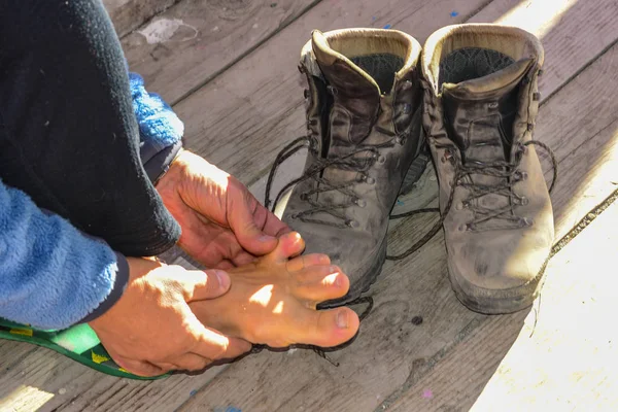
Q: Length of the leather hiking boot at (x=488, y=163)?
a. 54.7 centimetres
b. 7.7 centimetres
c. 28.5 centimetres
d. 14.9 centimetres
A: c. 28.5 centimetres
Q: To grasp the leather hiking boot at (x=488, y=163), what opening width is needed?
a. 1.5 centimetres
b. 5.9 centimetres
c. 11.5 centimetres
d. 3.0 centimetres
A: c. 11.5 centimetres
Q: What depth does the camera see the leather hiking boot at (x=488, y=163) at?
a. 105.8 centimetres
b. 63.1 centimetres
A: a. 105.8 centimetres
